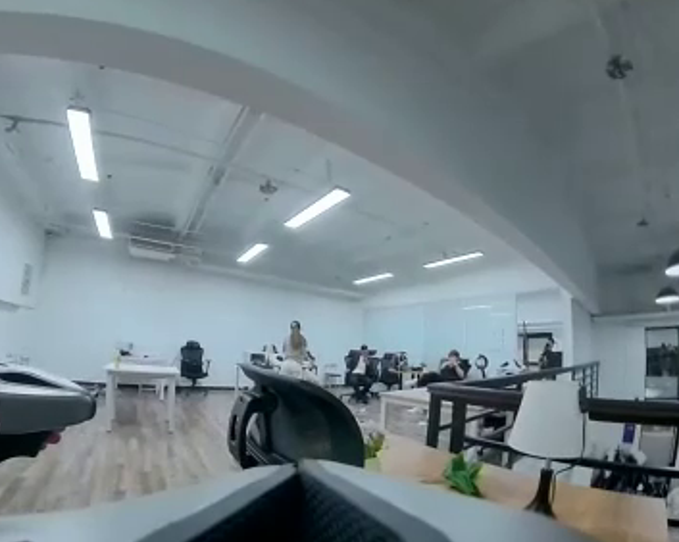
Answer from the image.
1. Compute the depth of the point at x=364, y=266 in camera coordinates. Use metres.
6.55 m.
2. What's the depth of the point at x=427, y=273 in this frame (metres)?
5.88 m.
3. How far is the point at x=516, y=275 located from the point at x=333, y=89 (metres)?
4.90 m.
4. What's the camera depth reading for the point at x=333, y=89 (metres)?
1.15 m.
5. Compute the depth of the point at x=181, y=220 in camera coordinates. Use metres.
4.69 m.
